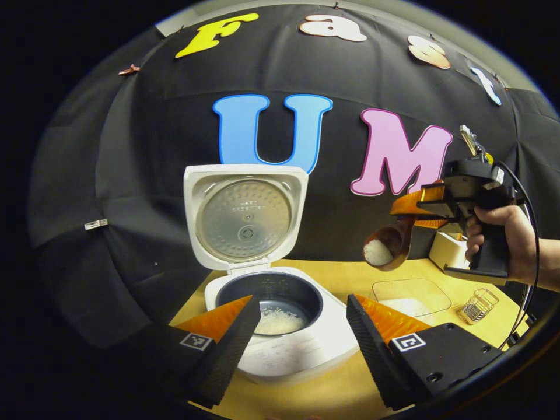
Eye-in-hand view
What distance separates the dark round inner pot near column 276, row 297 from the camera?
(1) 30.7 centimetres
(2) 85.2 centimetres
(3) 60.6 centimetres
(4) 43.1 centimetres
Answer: (4) 43.1 centimetres
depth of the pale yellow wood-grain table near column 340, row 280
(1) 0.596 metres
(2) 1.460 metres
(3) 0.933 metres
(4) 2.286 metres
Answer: (1) 0.596 metres
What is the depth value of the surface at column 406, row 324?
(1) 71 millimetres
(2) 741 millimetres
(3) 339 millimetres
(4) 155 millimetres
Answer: (1) 71 millimetres
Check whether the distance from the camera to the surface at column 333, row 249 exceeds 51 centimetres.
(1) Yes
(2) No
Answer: (1) Yes
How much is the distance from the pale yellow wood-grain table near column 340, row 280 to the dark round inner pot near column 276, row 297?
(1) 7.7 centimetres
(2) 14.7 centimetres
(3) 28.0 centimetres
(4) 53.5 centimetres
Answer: (3) 28.0 centimetres
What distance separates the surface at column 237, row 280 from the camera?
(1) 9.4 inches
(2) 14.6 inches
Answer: (2) 14.6 inches
